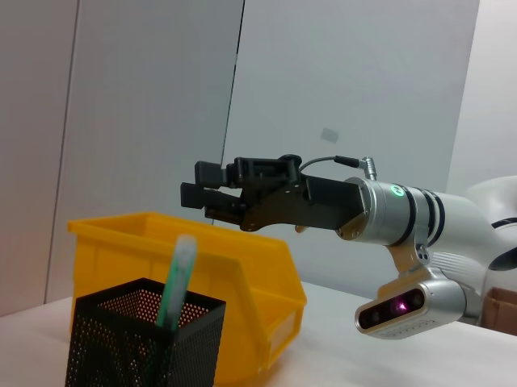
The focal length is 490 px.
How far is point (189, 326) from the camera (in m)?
0.295
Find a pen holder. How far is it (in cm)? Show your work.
Pixel: (119, 348)
Opposite edges: (72, 332), (220, 332)
Span in pixels = 220 − 72 = 148 px
Physical span ≈ 9.6 cm
Depth = focal length × physical span ÷ span in pixels = 490 × 9.6 ÷ 148 = 31.8 cm
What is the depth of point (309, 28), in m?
0.877
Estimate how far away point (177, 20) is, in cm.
73.2
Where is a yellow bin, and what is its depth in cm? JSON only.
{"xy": [133, 254], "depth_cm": 46.4}
